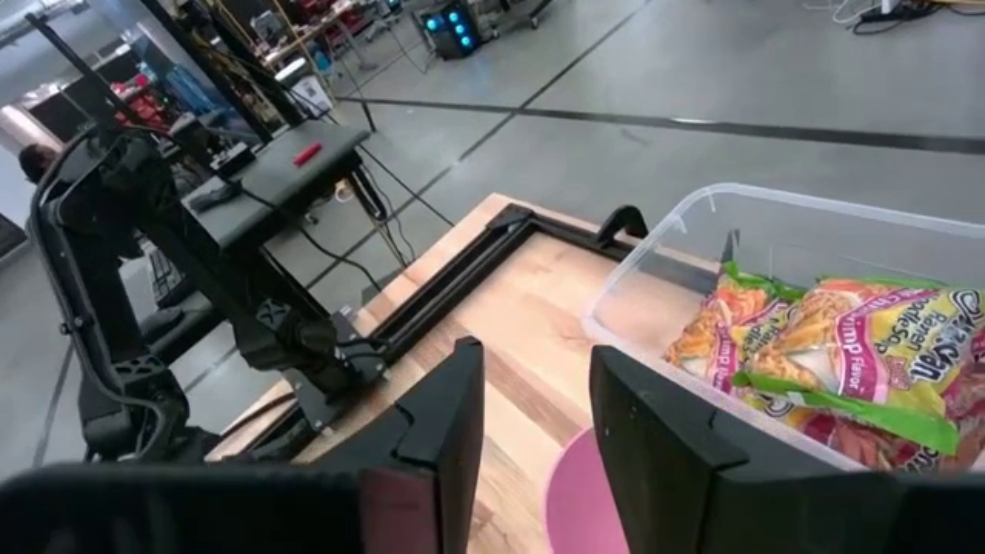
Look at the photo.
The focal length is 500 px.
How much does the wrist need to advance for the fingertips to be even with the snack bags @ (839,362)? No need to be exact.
Approx. 17 centimeters.
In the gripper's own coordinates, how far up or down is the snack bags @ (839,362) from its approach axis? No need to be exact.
10 centimeters down.
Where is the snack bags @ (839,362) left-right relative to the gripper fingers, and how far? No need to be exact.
20 centimeters to the right.
